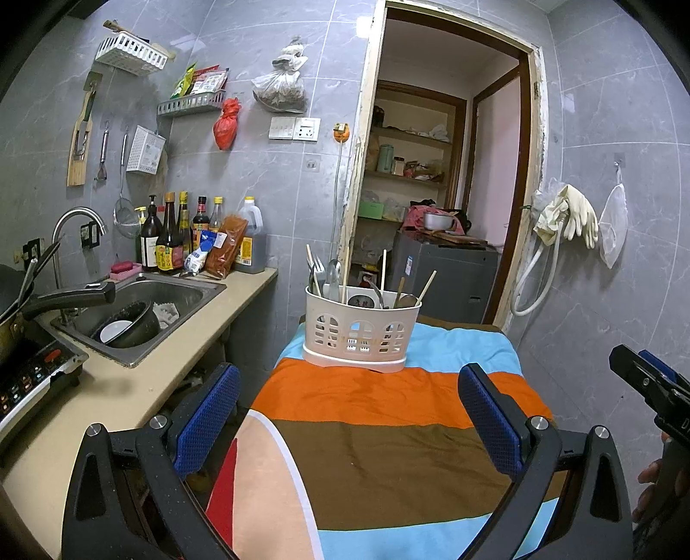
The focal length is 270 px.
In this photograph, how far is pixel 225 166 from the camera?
2.650ft

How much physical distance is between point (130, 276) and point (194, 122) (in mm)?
617

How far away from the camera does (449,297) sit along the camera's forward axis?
135.0cm

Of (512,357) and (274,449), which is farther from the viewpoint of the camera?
(512,357)

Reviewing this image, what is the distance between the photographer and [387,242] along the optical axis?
2137 mm

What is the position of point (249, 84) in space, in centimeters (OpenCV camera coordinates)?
(-35.1, -74.9, 69.7)

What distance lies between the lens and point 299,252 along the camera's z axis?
2.997 feet

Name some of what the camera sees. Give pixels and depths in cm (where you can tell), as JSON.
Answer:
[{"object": "striped cloth", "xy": [388, 440], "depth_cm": 30.3}, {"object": "open doorway", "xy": [436, 194], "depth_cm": 202.7}, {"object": "stove", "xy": [30, 379]}, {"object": "steel sink", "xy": [142, 310]}, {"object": "counter", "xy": [164, 362], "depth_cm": 36.1}, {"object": "tiled wall", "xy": [604, 280]}]

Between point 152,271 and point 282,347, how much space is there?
1.929 ft

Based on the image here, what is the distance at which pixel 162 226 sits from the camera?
0.70 m

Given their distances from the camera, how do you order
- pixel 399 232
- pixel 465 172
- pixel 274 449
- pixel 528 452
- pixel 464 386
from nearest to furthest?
pixel 528 452, pixel 464 386, pixel 274 449, pixel 399 232, pixel 465 172

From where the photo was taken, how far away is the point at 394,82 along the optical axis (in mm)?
1643

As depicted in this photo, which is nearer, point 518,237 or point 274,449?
point 274,449

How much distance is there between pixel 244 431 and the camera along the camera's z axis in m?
0.29

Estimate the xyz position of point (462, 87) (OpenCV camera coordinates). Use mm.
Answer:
(988, -1733, 1592)

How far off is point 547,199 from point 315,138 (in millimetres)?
850

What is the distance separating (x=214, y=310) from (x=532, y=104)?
1.39m

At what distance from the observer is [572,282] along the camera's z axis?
702 millimetres
